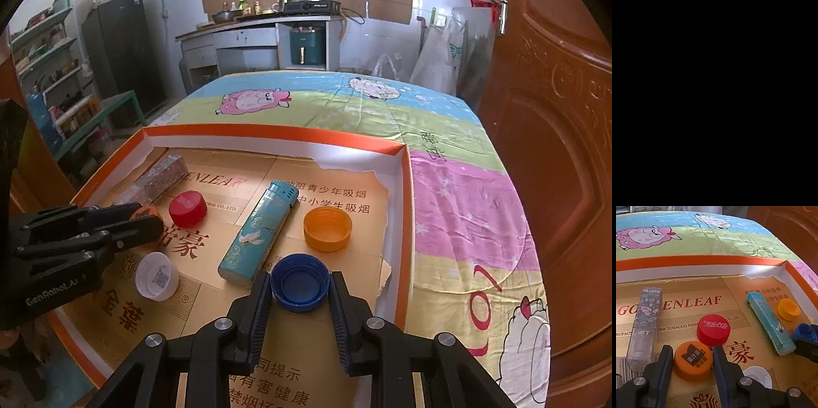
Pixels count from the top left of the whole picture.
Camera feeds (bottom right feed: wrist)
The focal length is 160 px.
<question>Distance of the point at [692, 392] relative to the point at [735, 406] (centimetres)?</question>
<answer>Estimated: 5 centimetres.</answer>
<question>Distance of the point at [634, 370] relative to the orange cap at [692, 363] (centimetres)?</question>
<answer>Estimated: 5 centimetres.</answer>
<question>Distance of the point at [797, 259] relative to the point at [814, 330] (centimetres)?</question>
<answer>Estimated: 25 centimetres.</answer>
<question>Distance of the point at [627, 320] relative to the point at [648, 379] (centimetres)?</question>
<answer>Estimated: 8 centimetres.</answer>
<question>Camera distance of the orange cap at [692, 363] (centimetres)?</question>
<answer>Roughly 11 centimetres from the viewpoint.</answer>
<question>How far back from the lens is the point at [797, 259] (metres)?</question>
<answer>0.36 metres from the camera.</answer>
